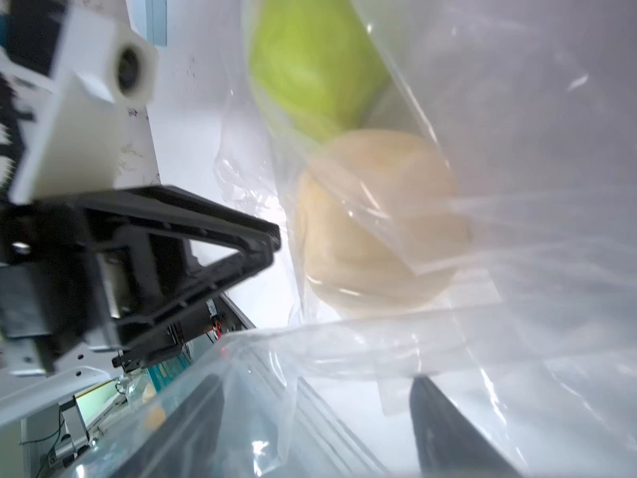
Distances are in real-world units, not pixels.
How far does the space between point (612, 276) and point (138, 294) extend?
188 millimetres

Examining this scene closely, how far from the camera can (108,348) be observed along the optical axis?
117 millimetres

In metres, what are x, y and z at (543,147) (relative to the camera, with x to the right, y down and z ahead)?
(0.082, -0.031, 0.101)

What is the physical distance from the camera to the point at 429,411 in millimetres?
77

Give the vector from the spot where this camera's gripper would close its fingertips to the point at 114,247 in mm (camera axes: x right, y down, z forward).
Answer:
(-86, -47, 18)

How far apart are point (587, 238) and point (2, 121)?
0.229 metres

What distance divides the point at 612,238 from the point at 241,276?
148 millimetres

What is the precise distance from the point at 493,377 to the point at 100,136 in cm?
21.4

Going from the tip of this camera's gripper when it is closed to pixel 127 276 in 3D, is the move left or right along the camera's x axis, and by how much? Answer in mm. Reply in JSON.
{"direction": "left", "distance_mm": 84}

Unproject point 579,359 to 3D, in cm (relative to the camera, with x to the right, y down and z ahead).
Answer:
(10.3, 4.4, 11.0)

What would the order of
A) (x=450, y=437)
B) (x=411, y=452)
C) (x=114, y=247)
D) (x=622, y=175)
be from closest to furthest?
(x=450, y=437) → (x=622, y=175) → (x=114, y=247) → (x=411, y=452)

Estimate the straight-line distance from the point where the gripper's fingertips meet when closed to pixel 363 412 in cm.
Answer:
15.6

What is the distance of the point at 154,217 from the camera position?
0.380 ft

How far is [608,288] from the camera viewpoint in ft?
0.322

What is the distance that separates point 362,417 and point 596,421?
153mm

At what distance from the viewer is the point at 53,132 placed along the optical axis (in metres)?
0.104

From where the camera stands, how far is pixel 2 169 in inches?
4.04

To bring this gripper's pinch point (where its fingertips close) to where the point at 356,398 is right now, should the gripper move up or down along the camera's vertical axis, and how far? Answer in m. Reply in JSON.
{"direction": "down", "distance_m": 0.073}

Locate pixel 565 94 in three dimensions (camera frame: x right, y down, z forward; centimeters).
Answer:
(8.4, -4.6, 9.3)

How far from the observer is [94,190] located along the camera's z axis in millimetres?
122

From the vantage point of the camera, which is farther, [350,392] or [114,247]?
[350,392]

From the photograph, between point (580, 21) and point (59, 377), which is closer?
point (580, 21)

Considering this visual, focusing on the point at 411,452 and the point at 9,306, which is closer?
the point at 9,306

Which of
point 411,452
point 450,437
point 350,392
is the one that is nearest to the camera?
point 450,437

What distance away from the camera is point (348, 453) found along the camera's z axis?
25.1 cm

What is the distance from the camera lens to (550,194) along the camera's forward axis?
103 millimetres

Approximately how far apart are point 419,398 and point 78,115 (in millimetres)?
164
